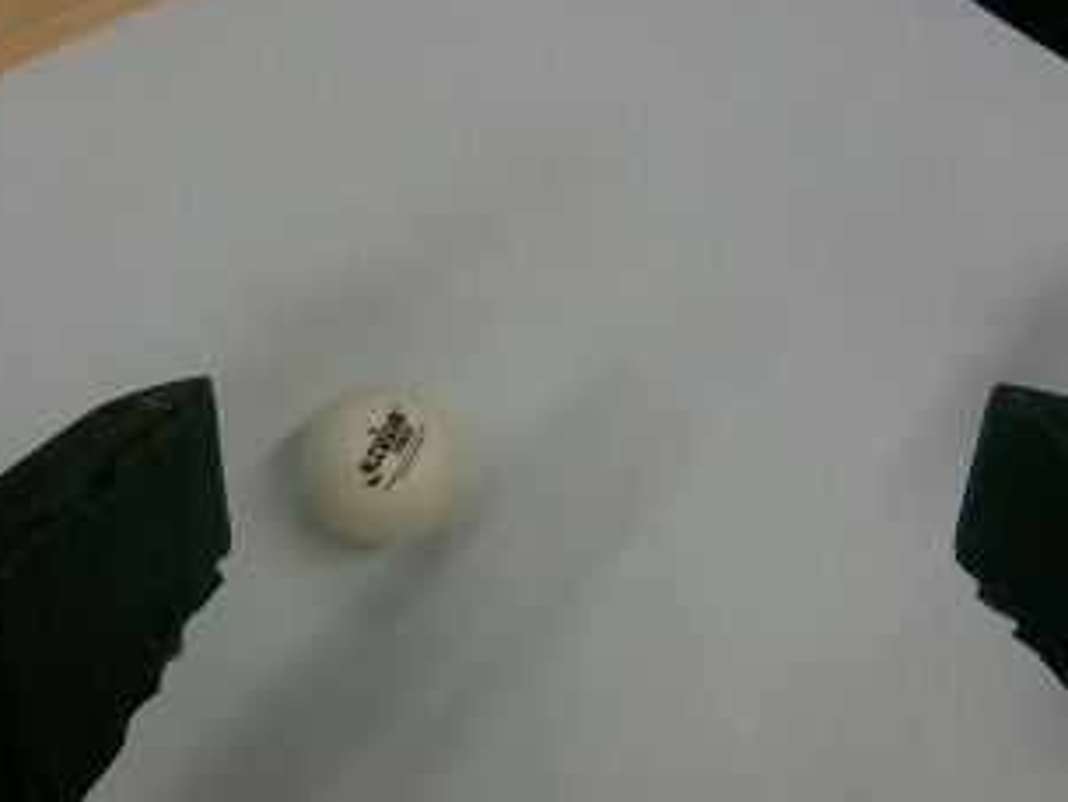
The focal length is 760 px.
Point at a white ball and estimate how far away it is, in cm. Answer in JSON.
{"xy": [379, 460], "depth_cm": 17.6}
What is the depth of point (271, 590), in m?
0.20
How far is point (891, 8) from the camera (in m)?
0.35
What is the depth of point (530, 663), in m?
0.20
